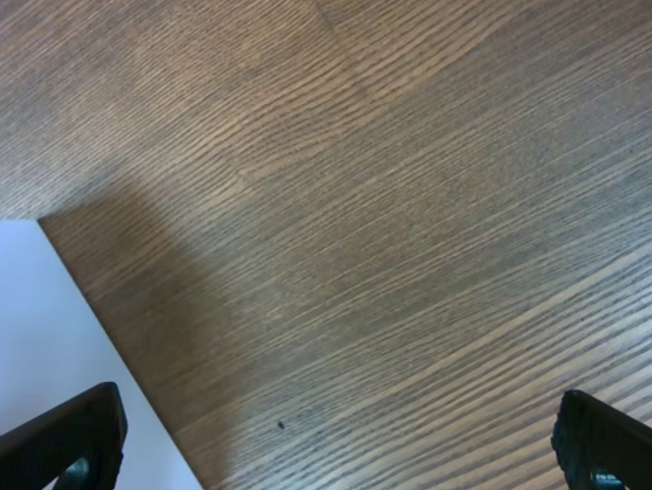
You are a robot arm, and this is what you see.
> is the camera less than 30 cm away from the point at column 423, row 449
yep
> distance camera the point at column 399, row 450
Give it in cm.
about 22.4 cm
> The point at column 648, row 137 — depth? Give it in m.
about 0.197 m
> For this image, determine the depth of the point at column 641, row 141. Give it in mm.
about 198 mm
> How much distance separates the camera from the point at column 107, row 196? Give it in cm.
about 23.9 cm
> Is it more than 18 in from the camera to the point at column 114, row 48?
nope
